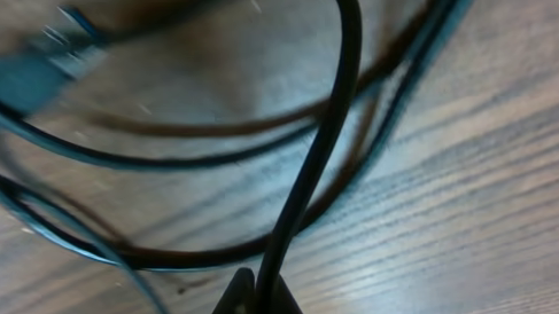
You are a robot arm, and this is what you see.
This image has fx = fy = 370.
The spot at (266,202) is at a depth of 12.9 cm.
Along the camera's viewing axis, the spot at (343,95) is 10.4 cm out.
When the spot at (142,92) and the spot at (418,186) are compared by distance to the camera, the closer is the spot at (142,92).
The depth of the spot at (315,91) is 10.6 cm.
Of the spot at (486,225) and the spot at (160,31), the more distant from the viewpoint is the spot at (486,225).
